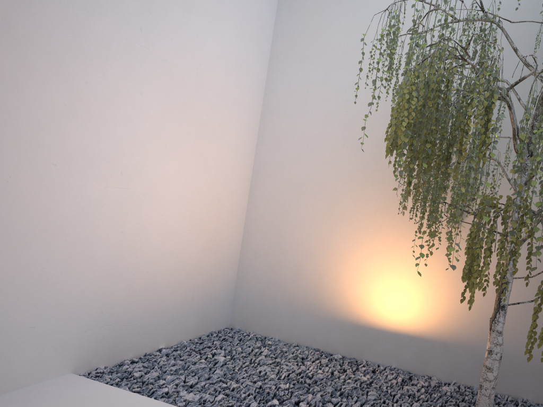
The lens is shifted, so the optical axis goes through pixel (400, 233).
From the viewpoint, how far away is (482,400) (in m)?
2.86

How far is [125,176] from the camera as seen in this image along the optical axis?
2.78 m

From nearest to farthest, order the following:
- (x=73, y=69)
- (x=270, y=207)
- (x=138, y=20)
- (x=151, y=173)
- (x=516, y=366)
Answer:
(x=73, y=69), (x=138, y=20), (x=151, y=173), (x=516, y=366), (x=270, y=207)

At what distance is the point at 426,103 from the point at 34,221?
6.84ft

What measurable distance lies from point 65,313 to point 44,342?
0.17 m

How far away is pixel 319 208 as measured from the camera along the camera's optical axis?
12.6ft

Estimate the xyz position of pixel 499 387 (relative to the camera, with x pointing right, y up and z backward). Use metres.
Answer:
(0.80, -1.18, -3.41)

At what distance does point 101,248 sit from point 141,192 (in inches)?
17.0

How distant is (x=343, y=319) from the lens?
3764 millimetres

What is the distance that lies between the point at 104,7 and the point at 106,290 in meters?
1.64

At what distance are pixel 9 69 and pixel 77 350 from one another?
1.57m

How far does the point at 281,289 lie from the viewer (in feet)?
12.9

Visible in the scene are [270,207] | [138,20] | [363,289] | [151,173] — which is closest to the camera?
[138,20]

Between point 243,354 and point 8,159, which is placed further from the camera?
point 243,354

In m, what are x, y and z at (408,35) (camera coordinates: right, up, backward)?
(0.06, 1.61, -3.61)

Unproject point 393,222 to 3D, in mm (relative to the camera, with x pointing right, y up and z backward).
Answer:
(-33, 88, -3647)

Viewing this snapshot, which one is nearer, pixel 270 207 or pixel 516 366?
pixel 516 366

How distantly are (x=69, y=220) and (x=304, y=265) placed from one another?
1.76m

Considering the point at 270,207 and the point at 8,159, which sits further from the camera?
the point at 270,207

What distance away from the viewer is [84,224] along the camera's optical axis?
8.44 ft

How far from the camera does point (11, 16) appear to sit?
2058 mm

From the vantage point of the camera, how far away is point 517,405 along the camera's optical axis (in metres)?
3.27

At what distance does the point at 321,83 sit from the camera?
12.5 ft
